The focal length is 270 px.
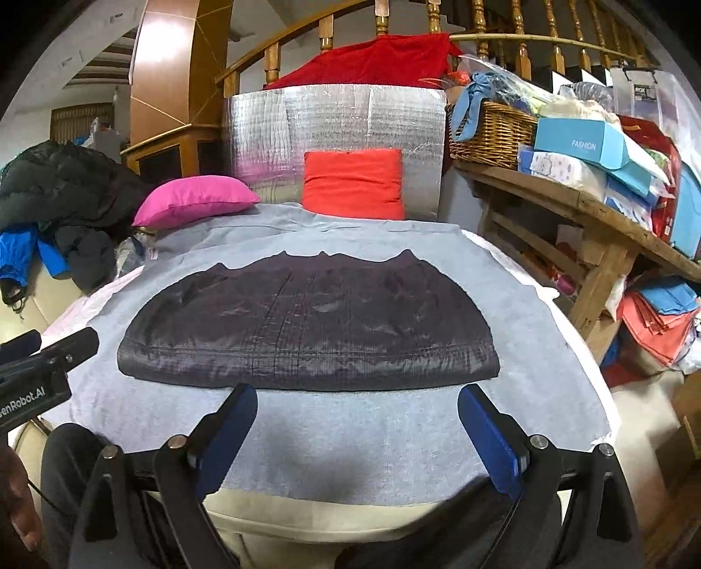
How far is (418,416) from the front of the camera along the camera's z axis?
0.860ft

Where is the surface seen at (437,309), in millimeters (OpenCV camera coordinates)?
(111, 4, 335)

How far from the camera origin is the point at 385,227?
77.7 centimetres

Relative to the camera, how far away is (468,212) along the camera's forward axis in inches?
41.01

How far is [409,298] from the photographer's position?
13.87 inches

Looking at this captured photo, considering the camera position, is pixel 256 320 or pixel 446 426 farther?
pixel 256 320

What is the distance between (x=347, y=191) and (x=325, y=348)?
2.537 feet

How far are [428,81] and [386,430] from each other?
44.47 inches

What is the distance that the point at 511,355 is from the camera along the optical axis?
0.333 meters

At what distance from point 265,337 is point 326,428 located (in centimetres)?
12.0

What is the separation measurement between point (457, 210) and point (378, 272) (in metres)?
0.816

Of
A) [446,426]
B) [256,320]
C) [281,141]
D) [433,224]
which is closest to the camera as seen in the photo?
[446,426]

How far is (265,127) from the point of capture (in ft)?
3.019

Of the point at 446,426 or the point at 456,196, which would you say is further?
the point at 456,196

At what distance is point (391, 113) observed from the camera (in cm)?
84.0

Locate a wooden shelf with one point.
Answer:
(591, 210)

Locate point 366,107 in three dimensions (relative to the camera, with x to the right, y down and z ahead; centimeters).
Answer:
(6.0, -77.1, 84.4)

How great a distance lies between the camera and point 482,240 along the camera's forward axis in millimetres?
713
